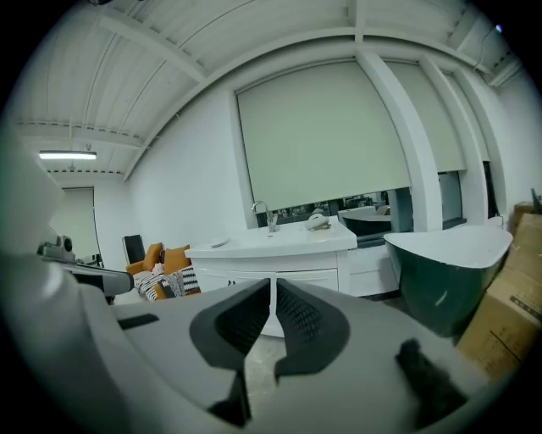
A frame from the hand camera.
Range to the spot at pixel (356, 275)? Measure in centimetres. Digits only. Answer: 92.7
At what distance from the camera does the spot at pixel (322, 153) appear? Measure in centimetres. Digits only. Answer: 107.9
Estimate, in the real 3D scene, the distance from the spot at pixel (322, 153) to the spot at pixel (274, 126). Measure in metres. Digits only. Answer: 0.581
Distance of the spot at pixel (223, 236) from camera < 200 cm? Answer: yes
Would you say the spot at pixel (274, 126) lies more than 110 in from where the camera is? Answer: no
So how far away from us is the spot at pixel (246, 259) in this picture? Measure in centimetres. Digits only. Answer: 66.4
